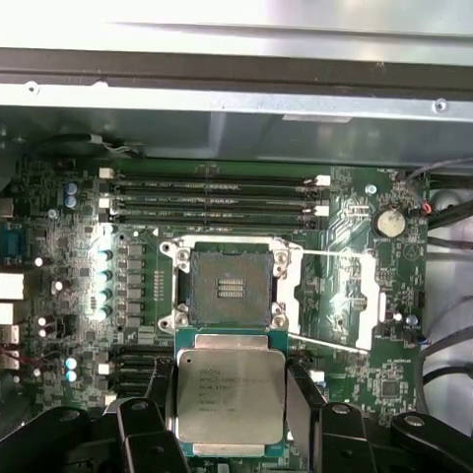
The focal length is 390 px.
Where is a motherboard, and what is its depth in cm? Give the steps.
Position in the image: (341, 331)
Edges: (23, 307), (419, 326)
Size in pixels = sqrt((419 - 23)^2 + (326 - 307)^2) = 396 px
Actual size: about 28.9 cm
Depth = focal length * actual size / size in pixels = 390 * 28.9 / 396 = 28.5 cm
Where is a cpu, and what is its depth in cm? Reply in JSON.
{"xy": [229, 386], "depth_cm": 15.0}
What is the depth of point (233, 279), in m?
0.282
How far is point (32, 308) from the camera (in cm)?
28.3
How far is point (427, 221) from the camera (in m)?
0.285
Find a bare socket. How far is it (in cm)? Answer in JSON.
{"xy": [231, 286], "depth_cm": 28.2}
